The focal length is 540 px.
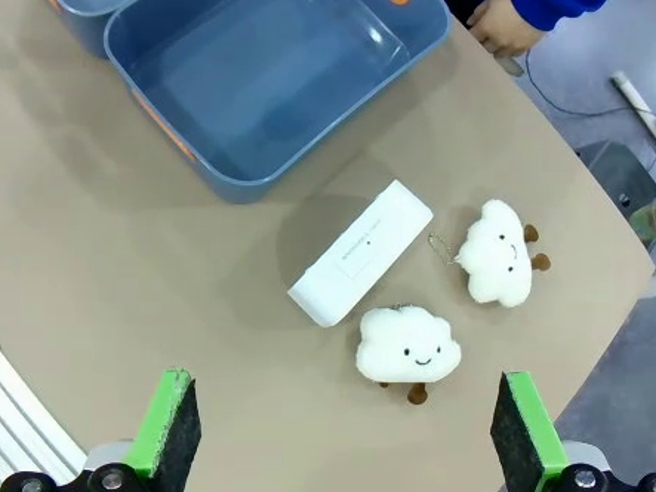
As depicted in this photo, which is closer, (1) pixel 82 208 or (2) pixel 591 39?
(1) pixel 82 208

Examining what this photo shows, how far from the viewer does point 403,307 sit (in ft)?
1.583

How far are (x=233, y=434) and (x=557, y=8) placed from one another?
1.959 ft

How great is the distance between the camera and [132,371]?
17.58 inches

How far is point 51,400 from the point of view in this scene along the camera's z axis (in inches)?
16.72

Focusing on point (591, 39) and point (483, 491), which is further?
point (591, 39)

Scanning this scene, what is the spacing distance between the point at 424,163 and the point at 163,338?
0.307m

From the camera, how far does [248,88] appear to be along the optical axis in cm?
50.1

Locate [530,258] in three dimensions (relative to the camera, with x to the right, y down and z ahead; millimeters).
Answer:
(218, 14, 551)

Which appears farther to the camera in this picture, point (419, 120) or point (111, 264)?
point (419, 120)

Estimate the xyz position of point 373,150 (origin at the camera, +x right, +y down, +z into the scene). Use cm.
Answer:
(4.6, -9.6, 53.1)

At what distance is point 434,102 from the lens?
0.556 m

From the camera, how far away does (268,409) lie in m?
0.468

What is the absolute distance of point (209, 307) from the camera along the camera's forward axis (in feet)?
1.547

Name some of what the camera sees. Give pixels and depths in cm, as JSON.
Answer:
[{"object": "white bar", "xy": [362, 254], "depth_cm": 43.4}]

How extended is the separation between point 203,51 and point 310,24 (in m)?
0.115

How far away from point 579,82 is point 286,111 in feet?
5.260

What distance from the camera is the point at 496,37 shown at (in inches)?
25.56
